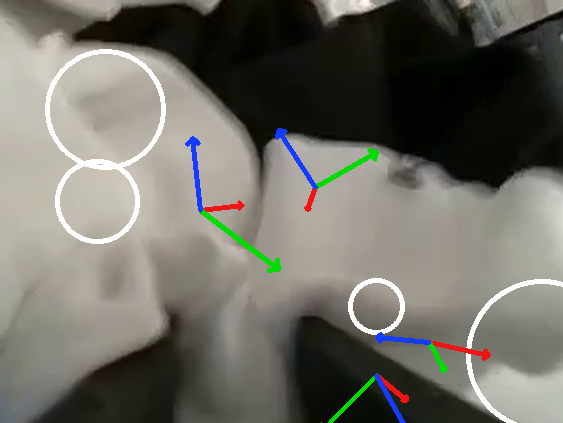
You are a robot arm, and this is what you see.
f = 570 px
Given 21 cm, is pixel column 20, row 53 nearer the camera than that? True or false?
true
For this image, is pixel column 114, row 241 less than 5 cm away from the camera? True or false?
false
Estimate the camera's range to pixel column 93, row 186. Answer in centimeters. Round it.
Looks like 9 cm.
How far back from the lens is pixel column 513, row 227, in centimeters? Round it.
Its depth is about 11 cm.
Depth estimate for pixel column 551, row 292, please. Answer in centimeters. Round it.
Around 10 cm.
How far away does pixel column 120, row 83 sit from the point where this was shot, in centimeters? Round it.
Roughly 11 cm.
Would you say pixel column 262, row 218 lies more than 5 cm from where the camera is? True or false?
true
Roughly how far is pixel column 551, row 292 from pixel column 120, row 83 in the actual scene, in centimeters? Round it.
9 cm
